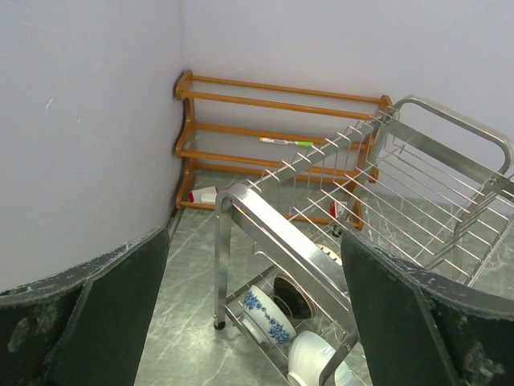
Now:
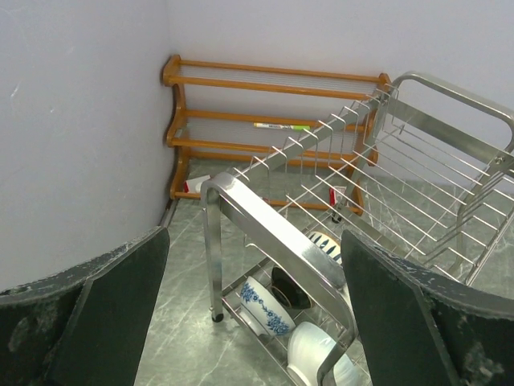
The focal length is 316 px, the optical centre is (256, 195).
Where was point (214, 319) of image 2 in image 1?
[216, 327]
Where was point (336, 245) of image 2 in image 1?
[336, 257]
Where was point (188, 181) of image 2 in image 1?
[193, 191]
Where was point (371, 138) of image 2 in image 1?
[373, 156]
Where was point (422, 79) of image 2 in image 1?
[421, 103]
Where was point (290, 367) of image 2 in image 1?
[290, 374]
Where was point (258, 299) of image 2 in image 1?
[261, 307]
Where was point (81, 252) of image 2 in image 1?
[94, 255]
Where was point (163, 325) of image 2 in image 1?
[166, 331]
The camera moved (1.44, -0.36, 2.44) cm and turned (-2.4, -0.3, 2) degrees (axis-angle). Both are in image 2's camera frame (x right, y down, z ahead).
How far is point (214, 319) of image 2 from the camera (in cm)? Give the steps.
In image 1: (216, 327)
Lens distortion: small
Corrected for the turn = (216, 327) rotated by (2.4, 0.3, -2) degrees = (223, 313)
Shift in x = 223 - 214 = 9 px, too small to triangulate
Depth ~ 60.9 cm
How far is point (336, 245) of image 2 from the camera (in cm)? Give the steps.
In image 1: (336, 257)
Lens distortion: small
Corrected for the turn = (336, 257) rotated by (2.4, 0.3, -2) degrees = (339, 241)
Shift in y = 241 - 245 = -4 px, too small to triangulate
Depth ~ 58.7 cm
